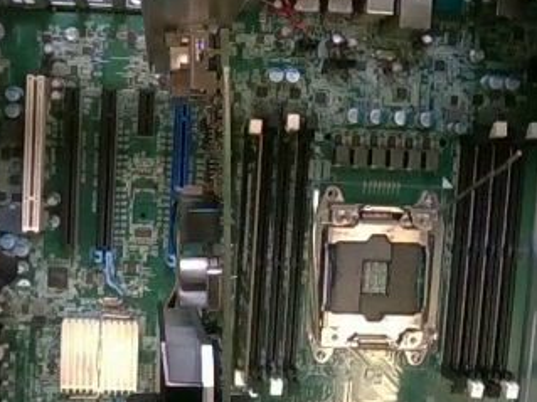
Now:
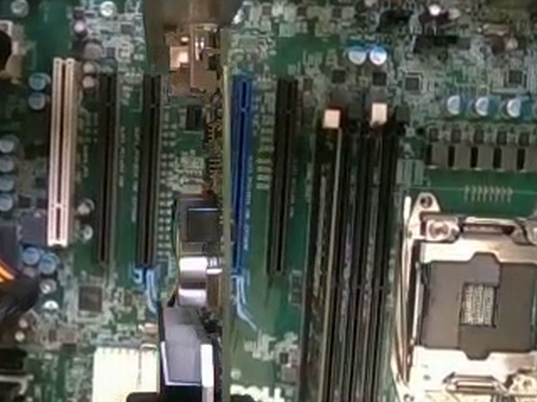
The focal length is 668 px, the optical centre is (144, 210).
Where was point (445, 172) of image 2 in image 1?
[347, 169]
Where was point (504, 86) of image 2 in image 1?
[393, 100]
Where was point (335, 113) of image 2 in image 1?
[258, 122]
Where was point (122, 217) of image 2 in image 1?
[84, 208]
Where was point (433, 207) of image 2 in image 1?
[338, 198]
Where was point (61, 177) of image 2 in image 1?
[33, 174]
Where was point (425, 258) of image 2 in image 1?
[332, 239]
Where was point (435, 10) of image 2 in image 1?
[337, 39]
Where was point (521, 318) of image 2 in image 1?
[408, 287]
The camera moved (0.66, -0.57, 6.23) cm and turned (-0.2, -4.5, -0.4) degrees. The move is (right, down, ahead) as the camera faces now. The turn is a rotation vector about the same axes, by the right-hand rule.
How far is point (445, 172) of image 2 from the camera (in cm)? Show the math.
In image 1: (347, 169)
Lens distortion: small
With the camera's turn undone = (347, 169) rotated by (0.2, 4.5, 0.4) degrees = (406, 167)
Shift in x = 406 - 445 = -39 px
Pixels from centre = 406 - 144 = 262 px
Depth = (focal length * move right - pixels from centre * move ahead) / shift = (668 * 0.66 - 262 * 6.23) / (-39) = (440.88 - 1632.26) / (-39) = -1191.38 / (-39) = 30.5 cm
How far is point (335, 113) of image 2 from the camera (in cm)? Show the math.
In image 1: (258, 122)
Lens distortion: small
With the camera's turn undone = (258, 122) rotated by (0.2, 4.5, 0.4) degrees = (314, 119)
Shift in x = 314 - 335 = -21 px
Pixels from centre = 314 - 144 = 170 px
Depth = (focal length * move right - pixels from centre * move ahead) / shift = (668 * 0.66 - 170 * 6.23) / (-21) = (440.88 - 1059.1) / (-21) = -618.22 / (-21) = 29.4 cm
